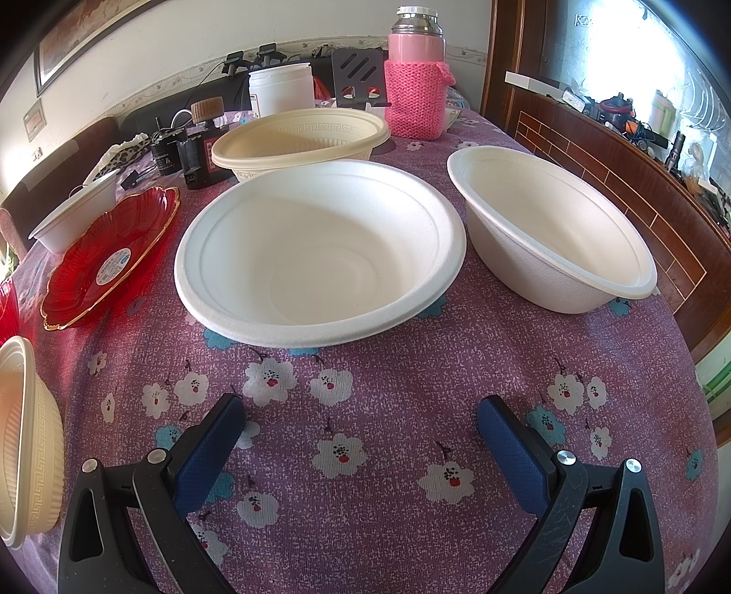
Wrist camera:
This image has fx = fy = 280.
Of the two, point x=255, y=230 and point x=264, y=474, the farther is point x=255, y=230.
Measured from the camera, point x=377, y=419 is 4.2 in away.
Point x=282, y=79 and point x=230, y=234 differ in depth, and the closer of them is point x=230, y=234.
